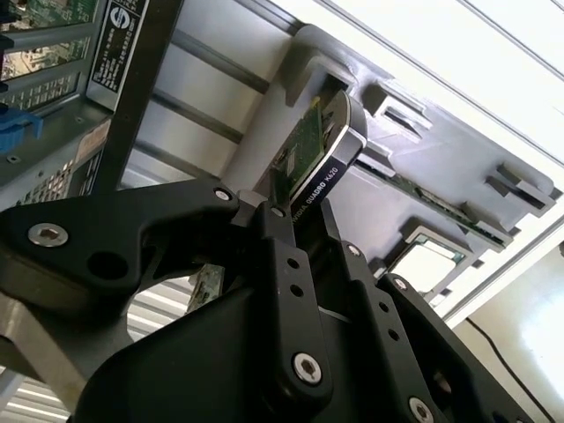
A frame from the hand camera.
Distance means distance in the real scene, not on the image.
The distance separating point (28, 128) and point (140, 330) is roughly 30 cm.
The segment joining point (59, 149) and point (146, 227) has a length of 11 cm.
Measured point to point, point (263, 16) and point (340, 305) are 18 cm apart.
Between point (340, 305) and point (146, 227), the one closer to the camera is point (146, 227).
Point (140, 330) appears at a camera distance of 36 cm.
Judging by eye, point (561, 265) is 147 cm from the camera.
